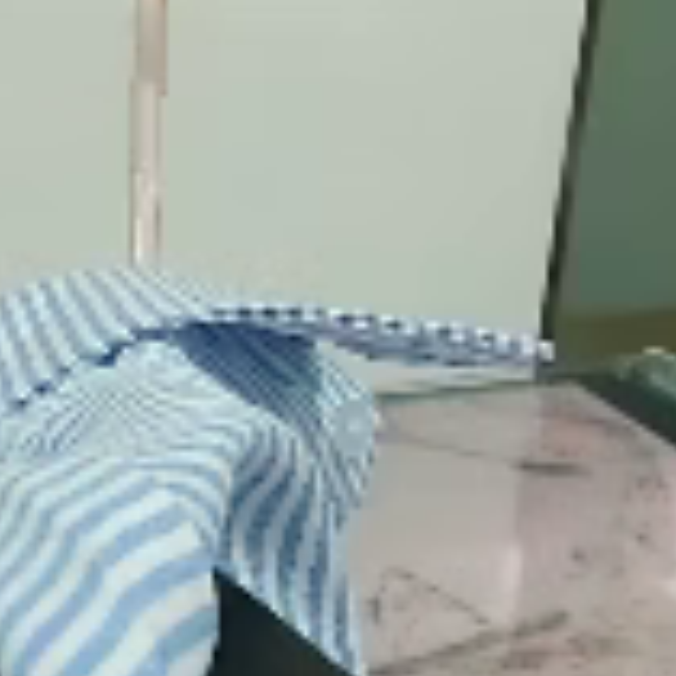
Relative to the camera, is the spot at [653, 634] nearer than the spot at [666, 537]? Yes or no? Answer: Yes.
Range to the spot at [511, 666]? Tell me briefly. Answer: The spot at [511, 666] appears at a camera distance of 959mm.
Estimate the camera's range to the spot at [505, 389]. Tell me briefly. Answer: Seen from the camera, the spot at [505, 389] lies at a depth of 1491mm.
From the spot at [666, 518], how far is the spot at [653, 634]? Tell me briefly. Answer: The direct distance between the spot at [666, 518] and the spot at [653, 634] works out to 207mm.
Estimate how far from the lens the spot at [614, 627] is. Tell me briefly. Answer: Looking through the camera, the spot at [614, 627] is about 1026mm away.
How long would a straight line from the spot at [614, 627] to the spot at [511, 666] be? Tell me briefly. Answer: The spot at [511, 666] lies at a distance from the spot at [614, 627] of about 101mm.
